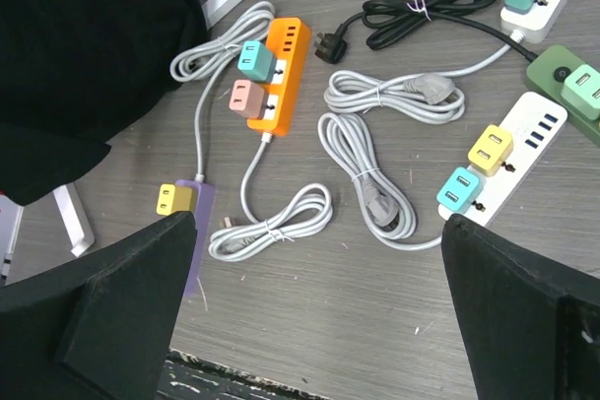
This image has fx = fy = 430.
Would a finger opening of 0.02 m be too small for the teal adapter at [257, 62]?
yep
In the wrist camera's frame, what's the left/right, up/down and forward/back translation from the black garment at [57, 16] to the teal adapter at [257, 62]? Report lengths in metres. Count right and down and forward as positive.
[0.212, 0.036, 0.067]
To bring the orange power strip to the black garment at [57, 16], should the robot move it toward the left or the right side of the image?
left
